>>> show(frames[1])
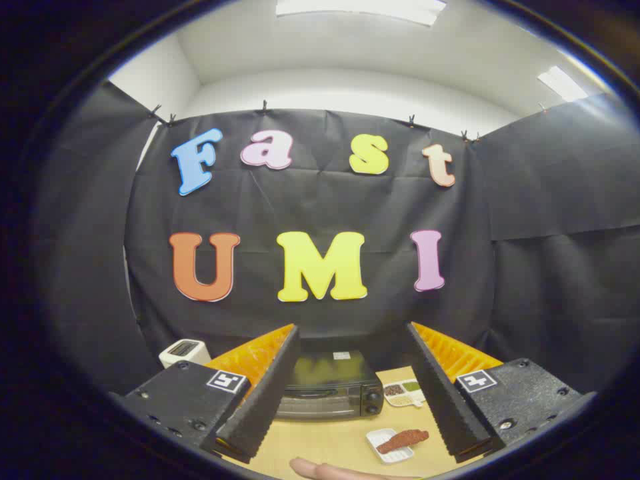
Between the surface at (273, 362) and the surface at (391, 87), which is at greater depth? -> The surface at (391, 87).
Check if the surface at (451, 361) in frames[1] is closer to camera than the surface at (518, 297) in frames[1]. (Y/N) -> Y.
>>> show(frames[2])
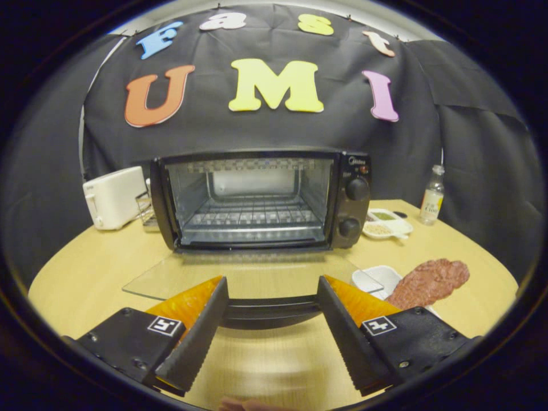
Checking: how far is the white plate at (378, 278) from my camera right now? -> 7.8 in.
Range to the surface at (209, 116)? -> 22.0 in.
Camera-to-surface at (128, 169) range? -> 16.9 in.
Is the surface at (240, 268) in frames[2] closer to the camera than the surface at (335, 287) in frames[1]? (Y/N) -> Y.
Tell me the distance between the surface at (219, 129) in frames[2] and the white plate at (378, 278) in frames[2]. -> 26.0 in.
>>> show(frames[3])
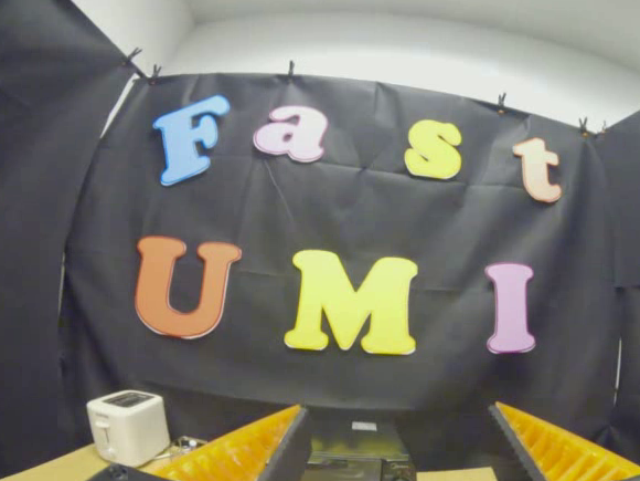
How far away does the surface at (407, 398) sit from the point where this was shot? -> 32.9 in.
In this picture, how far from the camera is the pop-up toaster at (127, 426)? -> 23.0 in.
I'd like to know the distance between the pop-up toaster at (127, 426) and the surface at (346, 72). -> 57.4 in.
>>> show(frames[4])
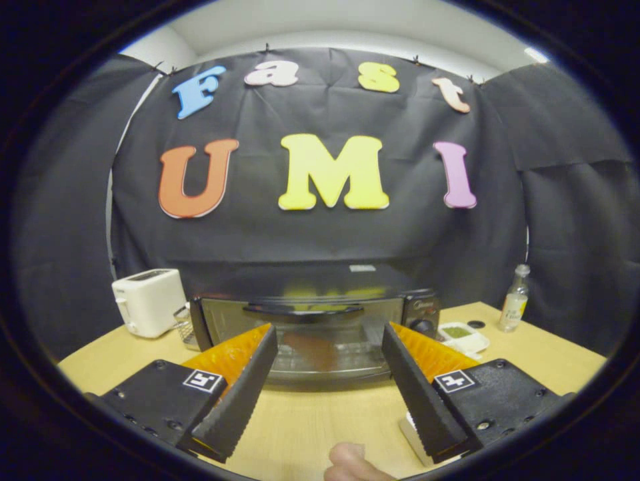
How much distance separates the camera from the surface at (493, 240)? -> 26.5 in.
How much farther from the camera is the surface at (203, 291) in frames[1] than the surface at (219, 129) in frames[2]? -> 6.8 in.
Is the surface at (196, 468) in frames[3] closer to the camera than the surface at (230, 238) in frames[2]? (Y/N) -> Y.
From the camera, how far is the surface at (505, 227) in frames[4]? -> 26.3 in.
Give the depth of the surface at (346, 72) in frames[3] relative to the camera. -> 49.3 in.
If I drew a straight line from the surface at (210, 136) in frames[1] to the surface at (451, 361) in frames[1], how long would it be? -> 46.8 in.
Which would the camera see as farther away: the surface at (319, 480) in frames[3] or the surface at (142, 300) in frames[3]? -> The surface at (142, 300) in frames[3].
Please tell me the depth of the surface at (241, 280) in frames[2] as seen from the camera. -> 9.9 in.
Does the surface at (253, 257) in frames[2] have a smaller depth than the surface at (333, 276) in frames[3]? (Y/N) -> Y.
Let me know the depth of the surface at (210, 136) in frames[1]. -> 33.3 in.
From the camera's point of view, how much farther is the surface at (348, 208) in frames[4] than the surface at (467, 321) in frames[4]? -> 8.2 in.
